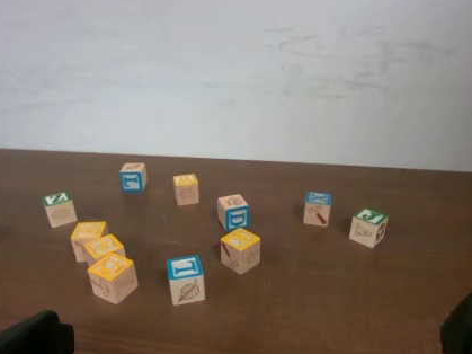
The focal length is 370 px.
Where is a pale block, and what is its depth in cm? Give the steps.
Position in the image: (239, 241)
Opposite edges: (241, 229), (241, 273)
Apparent size = 273 - 229 = 44 px
True size: about 4.4 cm
Distance = focal length * true size / apparent size = 370 * 4.4 / 44 = 37.0 cm
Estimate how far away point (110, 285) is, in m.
0.323
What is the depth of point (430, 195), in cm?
52.0
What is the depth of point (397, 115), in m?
0.565
